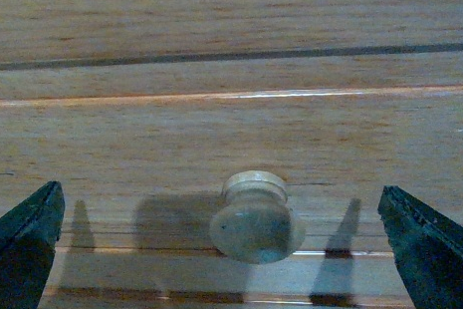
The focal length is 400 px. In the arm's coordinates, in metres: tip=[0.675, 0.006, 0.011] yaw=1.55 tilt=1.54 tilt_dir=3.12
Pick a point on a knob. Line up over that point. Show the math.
Knob: at (256, 222)
Going straight down, the gripper lands at: (219, 198)
Offset right in the picture ~ 0.010 m
Offset up in the picture ~ 0.000 m
Picture right, in the arm's axes = (cos(yaw), sin(yaw)) = (cos(1.55), sin(1.55)) = (0.021, 1.000)
Picture up, in the arm's axes = (-sin(yaw), cos(yaw)) = (-1.000, 0.021)
Move = offset right * picture right + offset up * picture up = 0.010 * (0.021, 1.000) + 0.000 * (-1.000, 0.021) = (0.000, 0.010) m
Goal = tip + move = (0.675, 0.006) + (0.000, 0.010) = (0.675, 0.016) m
Length of the move = sqrt(0.000**2 + 0.010**2) = 0.010 m
Lined up to begin with (within 0.02 m)? 0.010 < 0.02, so yes
